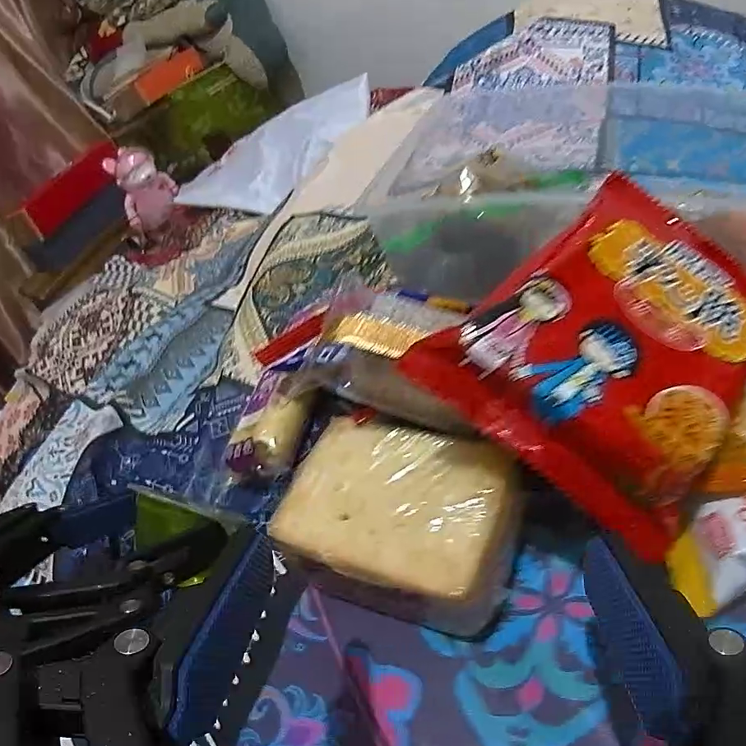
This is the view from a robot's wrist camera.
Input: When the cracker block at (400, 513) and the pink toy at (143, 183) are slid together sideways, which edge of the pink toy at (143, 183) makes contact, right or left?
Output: right
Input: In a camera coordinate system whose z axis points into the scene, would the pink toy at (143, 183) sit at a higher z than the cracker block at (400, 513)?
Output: yes
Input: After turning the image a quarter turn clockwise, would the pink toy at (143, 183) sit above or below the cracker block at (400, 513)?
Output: above
